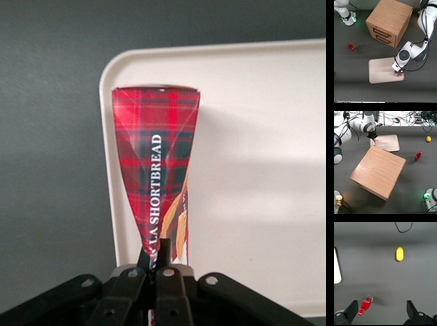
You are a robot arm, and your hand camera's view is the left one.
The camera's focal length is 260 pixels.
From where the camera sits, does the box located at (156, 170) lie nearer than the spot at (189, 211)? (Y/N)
Y
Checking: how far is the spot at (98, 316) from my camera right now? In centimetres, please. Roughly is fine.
8 centimetres
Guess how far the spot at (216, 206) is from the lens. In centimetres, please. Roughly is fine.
25 centimetres
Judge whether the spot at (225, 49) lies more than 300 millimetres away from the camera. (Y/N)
N
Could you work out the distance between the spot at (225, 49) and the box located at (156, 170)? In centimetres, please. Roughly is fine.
16 centimetres
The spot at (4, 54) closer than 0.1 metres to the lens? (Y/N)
N
